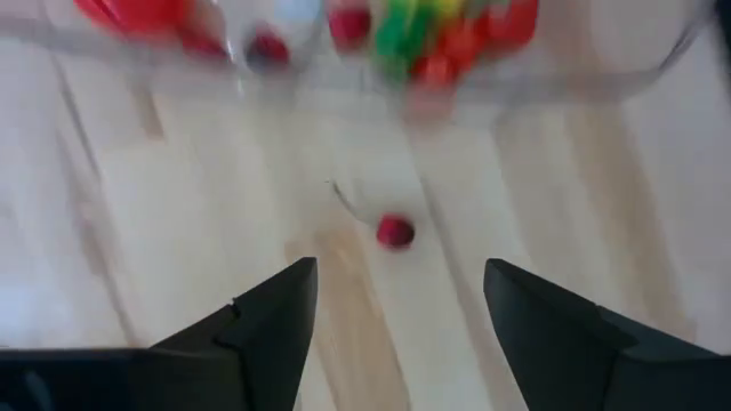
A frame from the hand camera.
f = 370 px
Tell me whether the jaws would still fall short of the lone red berry once pushed 200 mm along their axis. No
